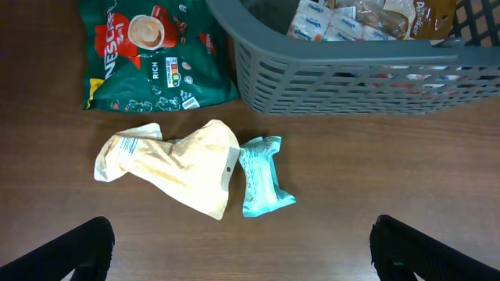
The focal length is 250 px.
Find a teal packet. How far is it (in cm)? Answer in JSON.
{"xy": [262, 176], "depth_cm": 37.7}
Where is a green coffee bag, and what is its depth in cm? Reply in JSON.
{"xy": [152, 51], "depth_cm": 36.4}
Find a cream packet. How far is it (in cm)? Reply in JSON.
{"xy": [183, 168], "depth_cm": 38.2}
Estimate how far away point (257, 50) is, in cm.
15.9
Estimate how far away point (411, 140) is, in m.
0.463
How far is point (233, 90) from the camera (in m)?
0.424
